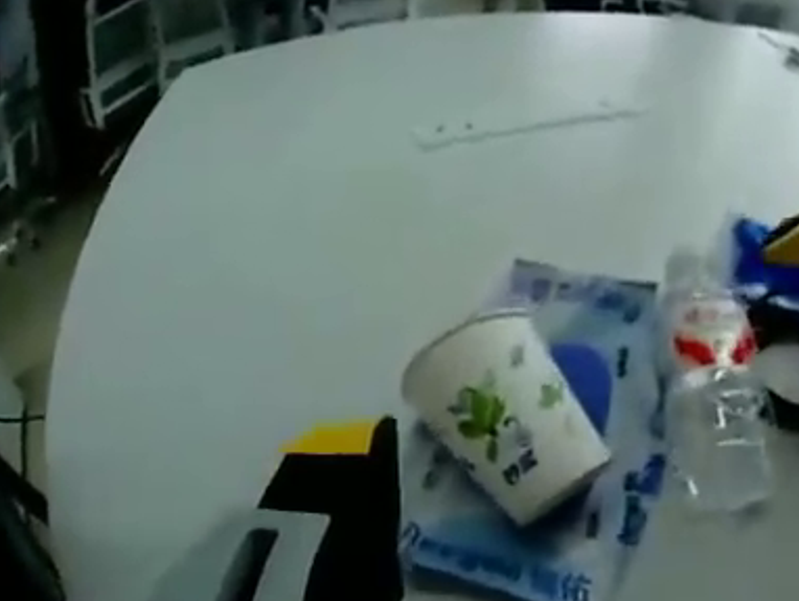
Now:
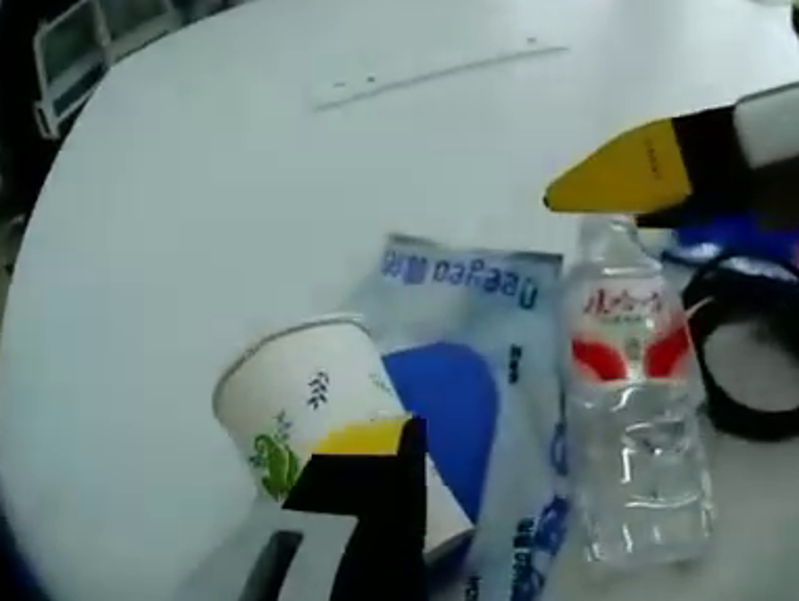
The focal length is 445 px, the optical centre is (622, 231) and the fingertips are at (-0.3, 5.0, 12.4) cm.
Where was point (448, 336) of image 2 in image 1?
[570, 338]
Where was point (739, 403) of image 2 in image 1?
[785, 399]
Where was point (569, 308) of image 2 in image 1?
[669, 321]
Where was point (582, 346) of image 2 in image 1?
[683, 346]
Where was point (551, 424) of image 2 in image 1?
[651, 404]
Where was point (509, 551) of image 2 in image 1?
[621, 495]
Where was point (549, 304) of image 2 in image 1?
[647, 319]
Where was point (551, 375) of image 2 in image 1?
[650, 371]
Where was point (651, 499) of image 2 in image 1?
[730, 459]
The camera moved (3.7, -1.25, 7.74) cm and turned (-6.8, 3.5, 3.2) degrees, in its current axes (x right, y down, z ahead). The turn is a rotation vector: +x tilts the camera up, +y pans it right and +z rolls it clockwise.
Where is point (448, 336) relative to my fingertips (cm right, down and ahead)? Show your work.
Same point in image 1: (570, 338)
Lens distortion: too large to triangulate
Depth ~ 19.7 cm
Right of the camera ~ -8.3 cm
Down from the camera ~ 5.0 cm
From the fingertips = (right, down, depth) - fingertips = (-8.3, 5.0, 19.7) - (-0.3, 5.0, 12.4) = (-8.0, 0.0, 7.3) cm
Would closing now pinch that exact spot? no
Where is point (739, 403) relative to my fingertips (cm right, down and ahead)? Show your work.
Same point in image 1: (785, 399)
Lens distortion: too large to triangulate
Depth ~ 19.9 cm
Right of the camera ~ 5.7 cm
Down from the camera ~ 8.3 cm
From the fingertips = (right, down, depth) - fingertips = (5.7, 8.3, 19.9) - (-0.3, 5.0, 12.4) = (6.0, 3.3, 7.5) cm
Would closing now pinch that exact spot? no
